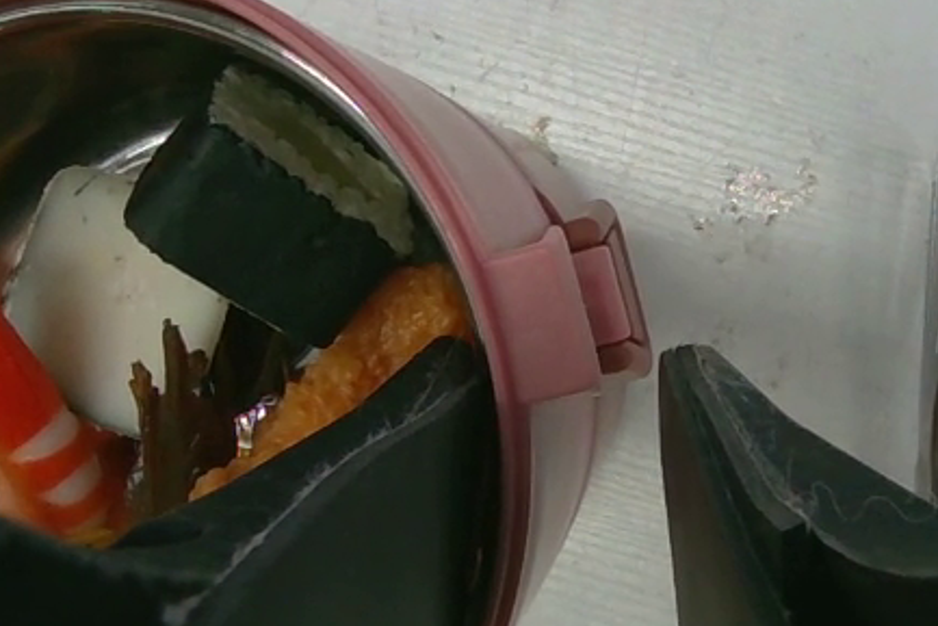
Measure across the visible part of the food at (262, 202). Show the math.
True span ≈ 3.7 cm
Opposite edges: (174, 135), (373, 285)
Span in the image = sqrt((373 - 174)^2 + (285 - 135)^2) = 249 px
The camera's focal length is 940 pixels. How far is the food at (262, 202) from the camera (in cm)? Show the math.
Depth = focal length * true span / span in the image = 940 * 3.7 / 249 = 14.0 cm
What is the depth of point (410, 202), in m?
0.149
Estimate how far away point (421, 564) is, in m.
0.097
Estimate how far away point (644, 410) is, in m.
0.283
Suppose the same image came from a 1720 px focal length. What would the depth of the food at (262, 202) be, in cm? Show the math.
Depth = focal length * true span / span in the image = 1720 * 3.7 / 249 = 25.6 cm
